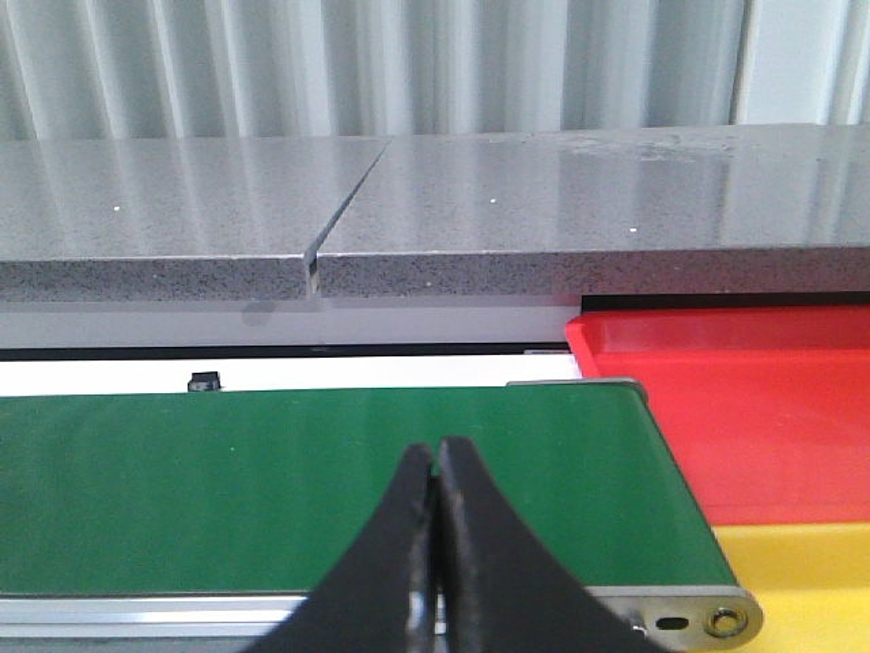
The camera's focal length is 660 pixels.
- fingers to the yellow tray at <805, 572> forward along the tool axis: 6 inches
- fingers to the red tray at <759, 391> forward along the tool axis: 13 inches
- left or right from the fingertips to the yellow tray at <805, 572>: right
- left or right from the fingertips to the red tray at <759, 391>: right
